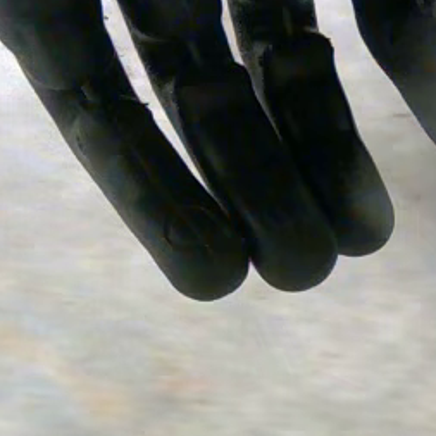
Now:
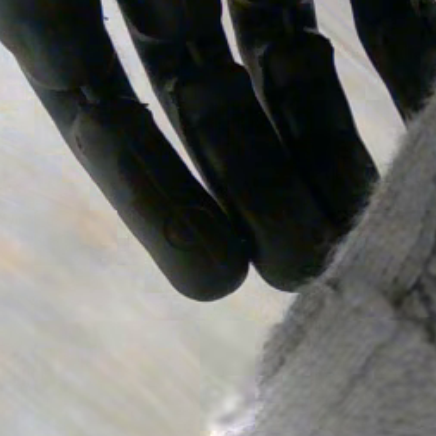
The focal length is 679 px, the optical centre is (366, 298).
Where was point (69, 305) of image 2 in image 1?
out of view
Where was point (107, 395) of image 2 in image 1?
out of view
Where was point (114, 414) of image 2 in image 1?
out of view
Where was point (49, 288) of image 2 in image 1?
out of view
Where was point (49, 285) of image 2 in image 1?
out of view
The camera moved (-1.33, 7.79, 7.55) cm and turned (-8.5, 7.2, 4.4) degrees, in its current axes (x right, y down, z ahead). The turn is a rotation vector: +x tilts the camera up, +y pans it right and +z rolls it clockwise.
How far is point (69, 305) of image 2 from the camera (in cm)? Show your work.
Match in image 1: out of view, so can't triangulate
Estimated depth ≈ 51.4 cm
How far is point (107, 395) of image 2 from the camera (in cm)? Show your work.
Match in image 1: out of view, so can't triangulate
Estimated depth ≈ 52.6 cm
